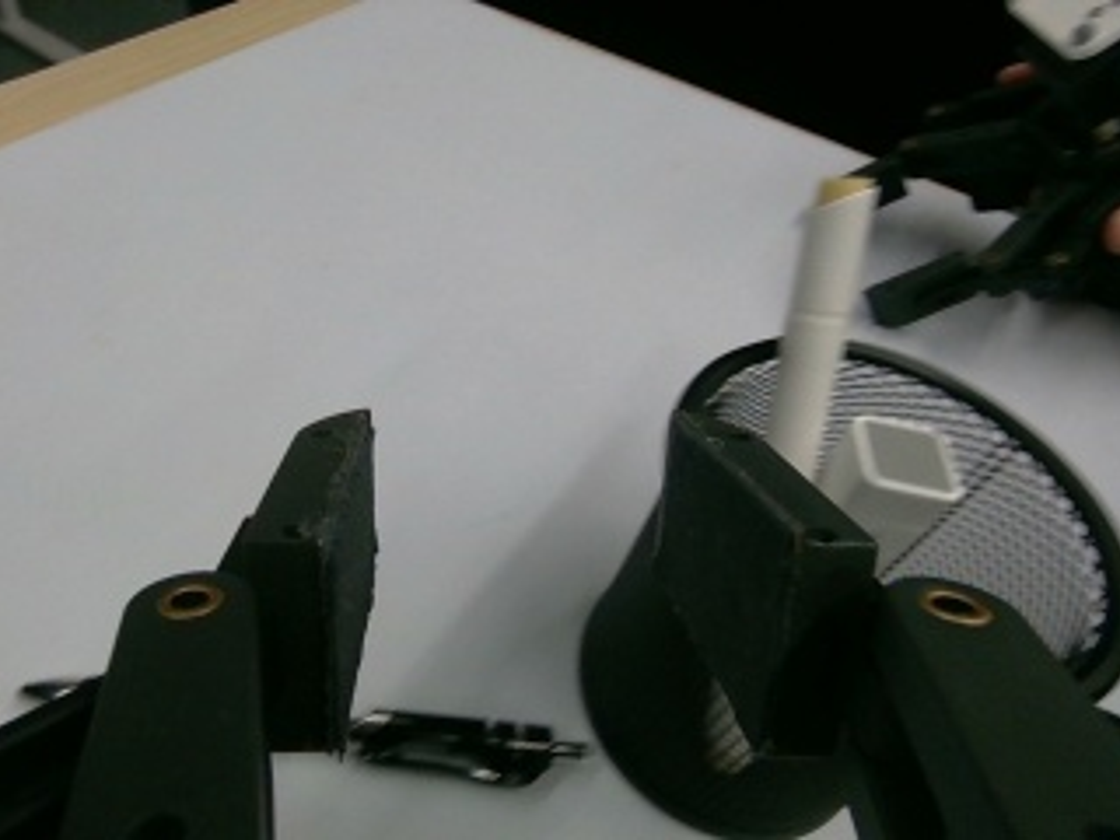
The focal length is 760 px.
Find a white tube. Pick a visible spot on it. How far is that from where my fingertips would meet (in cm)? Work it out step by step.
Where the fingertips would meet: pixel (524, 463), depth ≈ 11.2 cm
White tube: pixel (838, 218), depth ≈ 15.5 cm
Forward = object depth - fingertip depth = 15.5 - 11.2 = 4.3 cm
Right of the fingertips ≈ 6.9 cm
Down from the fingertips ≈ -4.8 cm
Distance = sqrt(forward^2 + right^2 + down^2) = sqrt(4.3^2 + 6.9^2 + (-4.8)^2) = 9.4 cm
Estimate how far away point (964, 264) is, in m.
0.310
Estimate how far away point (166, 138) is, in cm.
38.4
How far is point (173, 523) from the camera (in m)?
0.239
